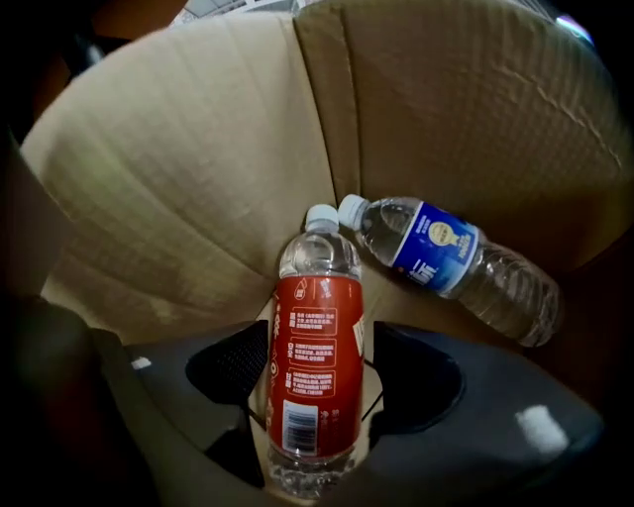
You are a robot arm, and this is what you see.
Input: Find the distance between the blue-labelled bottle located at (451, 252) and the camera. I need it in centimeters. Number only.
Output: 7.8
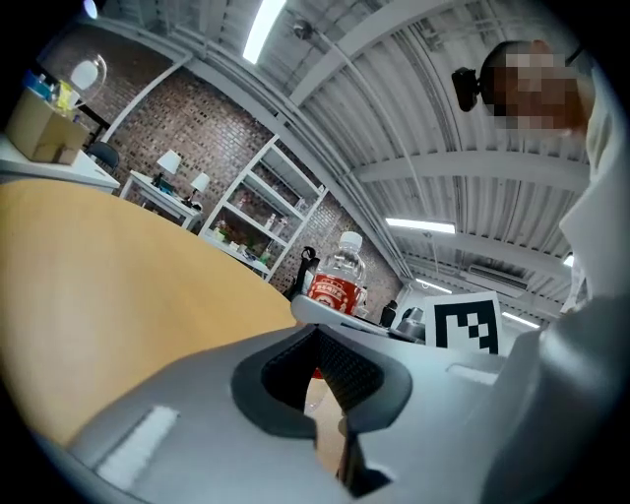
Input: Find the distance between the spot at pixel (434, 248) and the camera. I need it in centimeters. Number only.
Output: 262.9
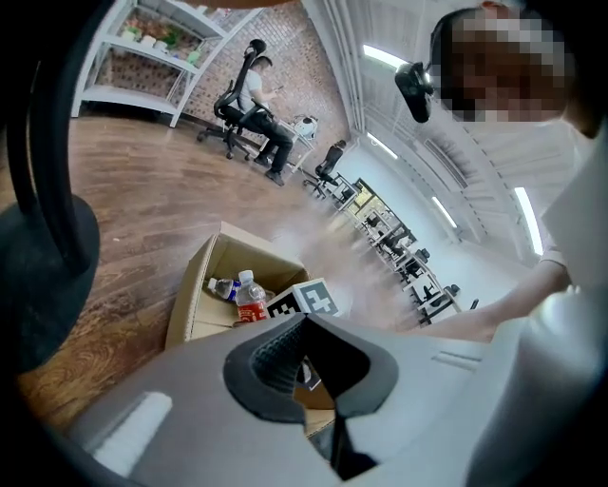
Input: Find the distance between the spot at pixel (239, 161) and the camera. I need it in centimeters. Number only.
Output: 141.7
